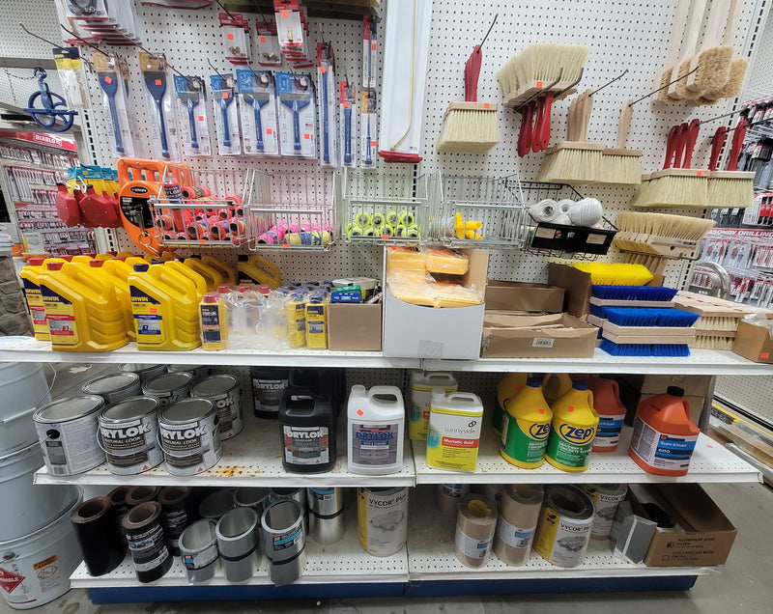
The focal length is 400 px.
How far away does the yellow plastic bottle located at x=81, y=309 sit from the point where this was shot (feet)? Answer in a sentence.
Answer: Relative to the camera, the yellow plastic bottle located at x=81, y=309 sits at a depth of 3.7 ft.
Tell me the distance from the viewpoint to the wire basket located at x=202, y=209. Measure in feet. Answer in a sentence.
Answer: From the lens, the wire basket located at x=202, y=209 is about 4.0 ft away.
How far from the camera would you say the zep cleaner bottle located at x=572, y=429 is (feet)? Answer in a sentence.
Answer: The zep cleaner bottle located at x=572, y=429 sits 4.3 ft from the camera.
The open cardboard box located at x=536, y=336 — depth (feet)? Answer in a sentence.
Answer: The open cardboard box located at x=536, y=336 appears at a camera distance of 4.0 ft.
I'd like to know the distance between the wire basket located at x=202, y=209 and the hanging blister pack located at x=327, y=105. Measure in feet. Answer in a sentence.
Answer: From the wire basket located at x=202, y=209 to the hanging blister pack located at x=327, y=105 it is 1.8 ft.
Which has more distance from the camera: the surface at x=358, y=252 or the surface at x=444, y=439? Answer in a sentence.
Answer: Comparing how far the surface at x=444, y=439 and the surface at x=358, y=252 are from the camera, the farther is the surface at x=358, y=252.
